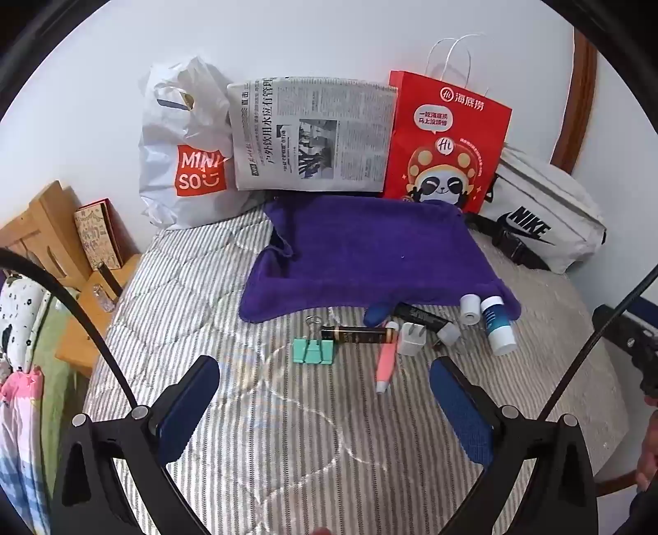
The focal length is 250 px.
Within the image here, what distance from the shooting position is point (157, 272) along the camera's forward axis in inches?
13.31

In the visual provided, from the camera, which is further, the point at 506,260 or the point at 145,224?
the point at 145,224

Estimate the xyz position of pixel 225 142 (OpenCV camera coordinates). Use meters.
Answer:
(-0.137, -0.199, 0.292)

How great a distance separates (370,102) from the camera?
1.047 feet

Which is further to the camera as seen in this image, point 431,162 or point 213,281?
point 431,162

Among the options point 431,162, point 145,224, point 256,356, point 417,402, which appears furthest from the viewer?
point 145,224

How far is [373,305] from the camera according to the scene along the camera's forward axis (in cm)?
27.4

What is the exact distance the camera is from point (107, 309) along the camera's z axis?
1.561 feet

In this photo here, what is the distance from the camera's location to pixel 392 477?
178 mm

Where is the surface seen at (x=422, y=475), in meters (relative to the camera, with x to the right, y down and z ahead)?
(0.094, 0.181, 0.177)

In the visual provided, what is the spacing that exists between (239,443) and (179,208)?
367 millimetres

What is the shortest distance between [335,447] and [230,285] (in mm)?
241

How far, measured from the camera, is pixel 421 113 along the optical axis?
1.058 feet

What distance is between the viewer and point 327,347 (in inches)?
10.18

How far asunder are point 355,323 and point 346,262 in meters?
0.099

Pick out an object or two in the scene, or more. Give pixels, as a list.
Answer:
- patterned book [98,234]

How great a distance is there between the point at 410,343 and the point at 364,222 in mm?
246

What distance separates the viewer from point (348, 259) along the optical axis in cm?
36.2
